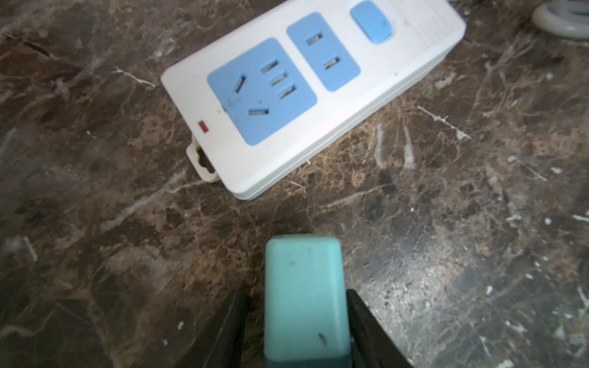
need to line up on the white power strip at [287, 82], how much each way
1. left: 0 cm, down: 8 cm
2. left: 0 cm, up: 8 cm
Answer:
2
Camera distance of the white power strip at [287, 82]?
1. 9 cm
2. 18 cm
Answer:
1
